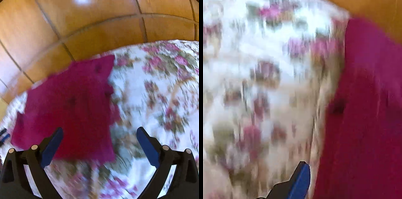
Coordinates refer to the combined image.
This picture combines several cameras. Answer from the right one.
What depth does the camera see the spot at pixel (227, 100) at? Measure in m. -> Maybe 0.178 meters.
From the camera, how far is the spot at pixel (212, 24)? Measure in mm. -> I'd estimate 231 millimeters.
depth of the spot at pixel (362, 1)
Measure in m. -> Estimated at 0.416 meters.
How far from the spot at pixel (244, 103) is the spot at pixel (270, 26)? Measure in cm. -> About 13.1 centimeters apart.
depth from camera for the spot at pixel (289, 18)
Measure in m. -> It's roughly 0.284 meters from the lens.
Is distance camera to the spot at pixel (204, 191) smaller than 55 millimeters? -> No.
